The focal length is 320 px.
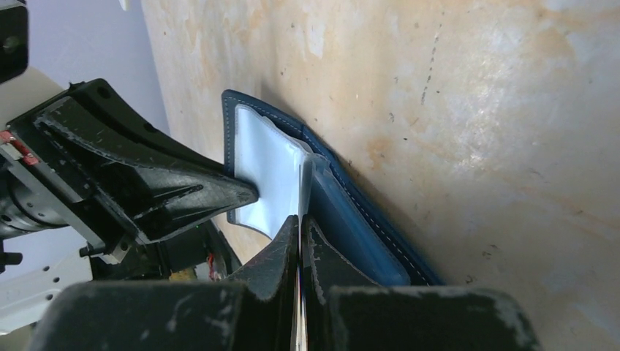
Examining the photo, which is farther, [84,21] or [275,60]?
[84,21]

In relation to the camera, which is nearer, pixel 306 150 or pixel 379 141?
pixel 379 141

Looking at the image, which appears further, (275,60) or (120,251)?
(120,251)

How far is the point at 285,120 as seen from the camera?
0.160 meters

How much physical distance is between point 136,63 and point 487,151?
67.7 centimetres

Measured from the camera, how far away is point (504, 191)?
7.8 cm

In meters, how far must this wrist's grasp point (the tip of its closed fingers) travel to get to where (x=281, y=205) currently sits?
0.030

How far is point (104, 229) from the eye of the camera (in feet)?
0.659

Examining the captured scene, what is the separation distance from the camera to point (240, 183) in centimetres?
20.0

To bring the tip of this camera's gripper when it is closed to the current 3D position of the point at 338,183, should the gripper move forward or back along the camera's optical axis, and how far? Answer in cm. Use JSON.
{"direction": "back", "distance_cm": 1.8}

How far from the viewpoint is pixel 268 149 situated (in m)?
0.169

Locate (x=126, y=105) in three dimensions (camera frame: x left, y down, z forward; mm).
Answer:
(118, -46, 201)

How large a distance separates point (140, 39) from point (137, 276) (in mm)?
439

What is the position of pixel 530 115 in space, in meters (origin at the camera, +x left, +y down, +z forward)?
(-0.048, -0.014, 0.069)

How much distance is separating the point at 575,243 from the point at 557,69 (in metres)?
0.037

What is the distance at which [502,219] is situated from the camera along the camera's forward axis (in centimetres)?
8.0

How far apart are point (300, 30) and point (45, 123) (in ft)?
0.468

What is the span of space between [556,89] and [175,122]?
1.804 feet

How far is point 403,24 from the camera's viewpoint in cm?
9.1

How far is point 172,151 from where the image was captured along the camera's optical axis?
20.0 centimetres

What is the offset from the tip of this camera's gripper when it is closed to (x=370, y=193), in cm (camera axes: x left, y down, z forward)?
(-2.8, -1.4, -2.4)

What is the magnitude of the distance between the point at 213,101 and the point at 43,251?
617 millimetres

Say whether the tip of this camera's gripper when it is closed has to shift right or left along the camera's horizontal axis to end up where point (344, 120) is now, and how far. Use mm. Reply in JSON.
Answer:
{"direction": "right", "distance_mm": 18}

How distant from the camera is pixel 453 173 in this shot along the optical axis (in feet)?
0.293

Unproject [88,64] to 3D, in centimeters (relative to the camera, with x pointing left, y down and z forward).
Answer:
(39.9, -20.4, 56.3)

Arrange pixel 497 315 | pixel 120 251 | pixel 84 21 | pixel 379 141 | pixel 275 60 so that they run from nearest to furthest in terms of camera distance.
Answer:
pixel 497 315, pixel 379 141, pixel 275 60, pixel 120 251, pixel 84 21

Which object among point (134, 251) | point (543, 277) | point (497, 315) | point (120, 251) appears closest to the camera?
point (497, 315)
